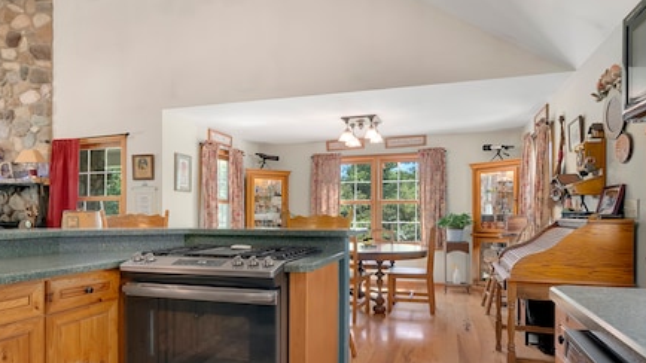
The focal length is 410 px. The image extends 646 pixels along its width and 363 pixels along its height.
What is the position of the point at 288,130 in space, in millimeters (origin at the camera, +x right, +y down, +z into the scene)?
(-499, -712, 5813)

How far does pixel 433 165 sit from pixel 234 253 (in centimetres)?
457

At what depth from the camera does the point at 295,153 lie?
6.93 meters

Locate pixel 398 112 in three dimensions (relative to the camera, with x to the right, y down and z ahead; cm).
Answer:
(87, -80, 486)

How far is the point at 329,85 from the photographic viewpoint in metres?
4.09

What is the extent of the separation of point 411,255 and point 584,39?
233cm

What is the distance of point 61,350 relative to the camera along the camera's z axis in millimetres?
1795

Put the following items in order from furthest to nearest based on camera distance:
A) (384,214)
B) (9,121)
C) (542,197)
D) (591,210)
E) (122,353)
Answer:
(384,214) → (9,121) → (542,197) → (591,210) → (122,353)

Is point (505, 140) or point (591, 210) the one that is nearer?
point (591, 210)

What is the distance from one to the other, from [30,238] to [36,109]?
3.64 m

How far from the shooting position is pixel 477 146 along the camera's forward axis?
6126 millimetres

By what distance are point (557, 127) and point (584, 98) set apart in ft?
2.33

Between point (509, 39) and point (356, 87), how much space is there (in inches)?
53.6

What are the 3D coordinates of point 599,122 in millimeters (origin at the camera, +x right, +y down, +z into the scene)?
(1915, -401, 2915)

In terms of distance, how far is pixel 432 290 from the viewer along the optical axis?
4.32 metres

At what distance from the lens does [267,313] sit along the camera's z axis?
1.93 meters

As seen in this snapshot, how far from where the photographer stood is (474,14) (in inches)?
137

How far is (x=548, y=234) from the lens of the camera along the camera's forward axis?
2.98m

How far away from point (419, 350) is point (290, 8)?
345 cm

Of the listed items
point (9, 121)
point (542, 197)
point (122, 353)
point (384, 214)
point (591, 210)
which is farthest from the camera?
point (384, 214)

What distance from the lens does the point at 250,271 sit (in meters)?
1.93

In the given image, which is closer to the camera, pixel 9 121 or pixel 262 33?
pixel 262 33
